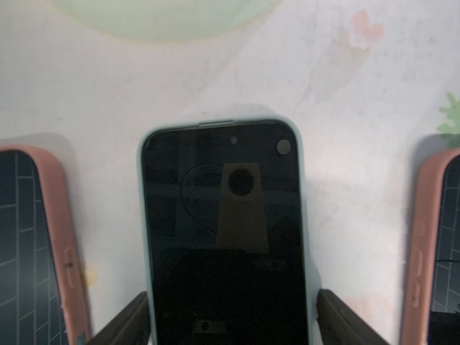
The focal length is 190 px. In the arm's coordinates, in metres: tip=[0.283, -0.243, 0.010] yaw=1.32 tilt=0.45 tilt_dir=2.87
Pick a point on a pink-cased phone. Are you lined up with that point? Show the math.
Pink-cased phone: pixel (40, 327)
Where the gripper would land: (234, 294)
Error right in the picture ≈ -0.093 m
Error up in the picture ≈ -0.012 m
Picture right, in the arm's axes = (cos(yaw), sin(yaw)) = (cos(1.32), sin(1.32)) = (0.248, 0.969)
Picture up, in the arm's axes = (-sin(yaw), cos(yaw)) = (-0.969, 0.248)
Move = error right * picture right + error up * picture up = -0.093 * (0.248, 0.969) + (-0.012) * (-0.969, 0.248) = (-0.011, -0.093) m
Goal = tip + move = (0.283, -0.243) + (-0.011, -0.093) = (0.272, -0.336) m
Length of the move = sqrt((-0.011)^2 + (-0.093)^2) = 0.094 m
Lined up (within 0.02 m)? 0.094 >= 0.02, so no
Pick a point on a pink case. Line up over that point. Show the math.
Pink case: pixel (48, 166)
Where the gripper would land: (234, 294)
Error right in the picture ≈ -0.085 m
Error up in the picture ≈ 0.059 m
Picture right, in the arm's axes = (cos(yaw), sin(yaw)) = (cos(1.32), sin(1.32)) = (0.248, 0.969)
Picture up, in the arm's axes = (-sin(yaw), cos(yaw)) = (-0.969, 0.248)
Move = error right * picture right + error up * picture up = -0.085 * (0.248, 0.969) + 0.059 * (-0.969, 0.248) = (-0.078, -0.068) m
Goal = tip + move = (0.283, -0.243) + (-0.078, -0.068) = (0.205, -0.311) m
Length of the move = sqrt((-0.078)^2 + (-0.068)^2) = 0.103 m
Lined up before moving (within 0.02 m)? 0.103 >= 0.02, so no
